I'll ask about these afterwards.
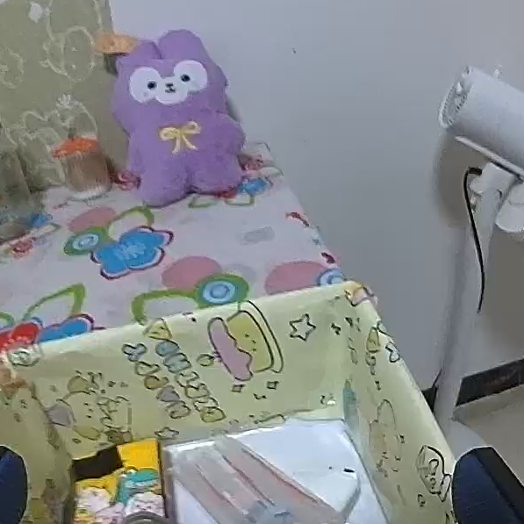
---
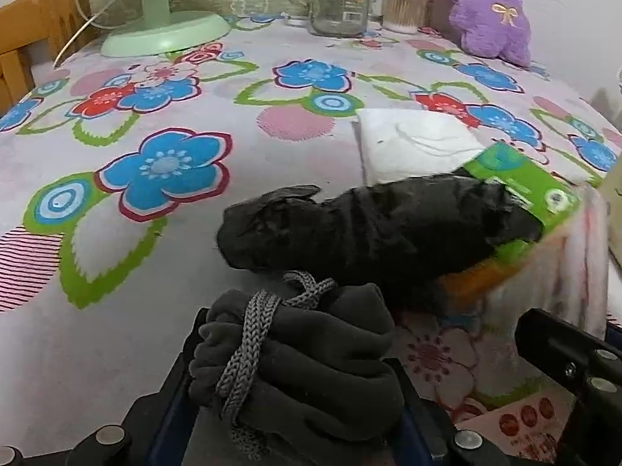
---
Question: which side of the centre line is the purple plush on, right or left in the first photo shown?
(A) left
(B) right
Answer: A

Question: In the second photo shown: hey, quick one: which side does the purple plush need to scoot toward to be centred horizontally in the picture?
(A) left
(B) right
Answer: A

